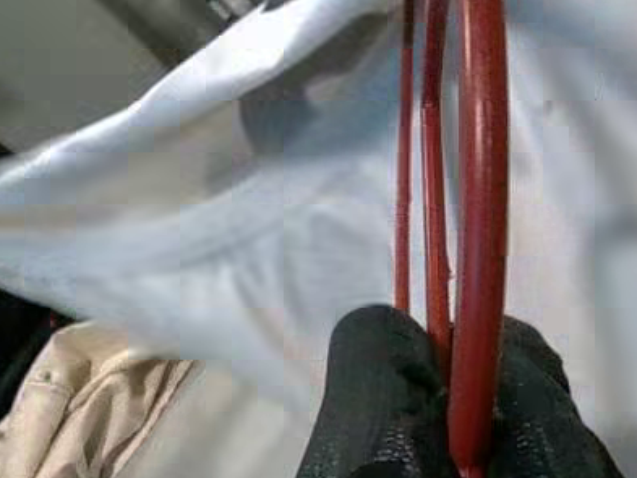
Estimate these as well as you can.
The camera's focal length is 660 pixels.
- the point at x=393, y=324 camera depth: 3 in.
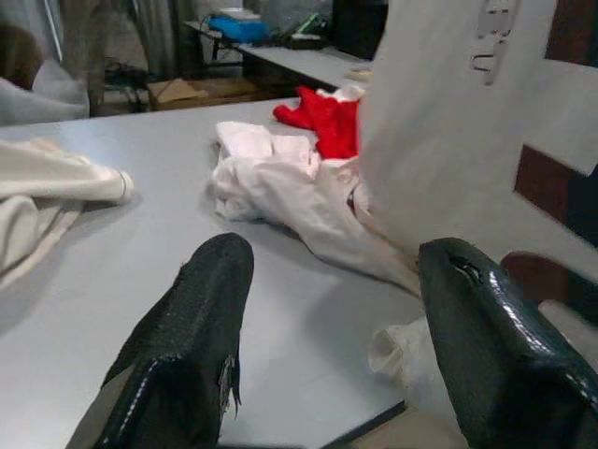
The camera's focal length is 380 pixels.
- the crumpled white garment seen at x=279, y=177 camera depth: 16 in.
